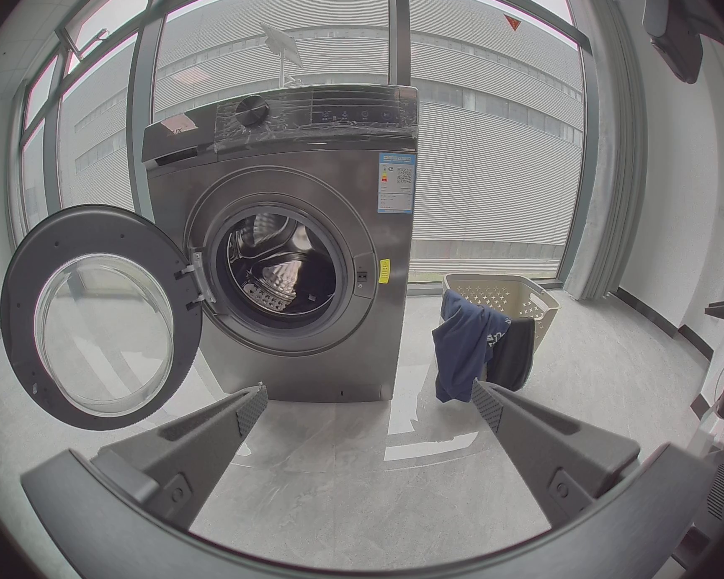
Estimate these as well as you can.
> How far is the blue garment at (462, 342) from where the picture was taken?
Around 53.7 centimetres
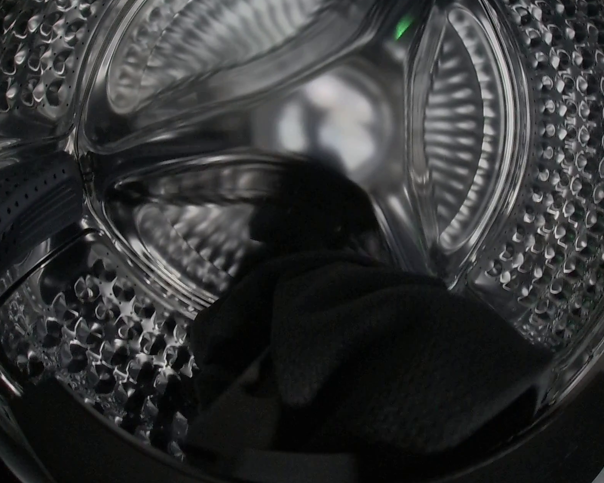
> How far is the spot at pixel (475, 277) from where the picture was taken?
Around 20.1 centimetres
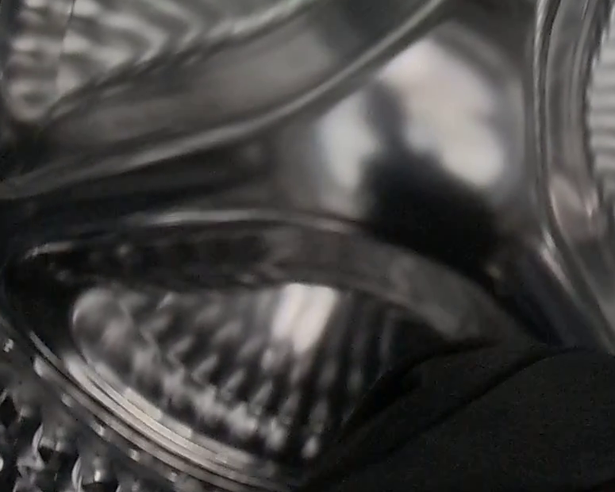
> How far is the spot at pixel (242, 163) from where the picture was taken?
Around 17.2 centimetres
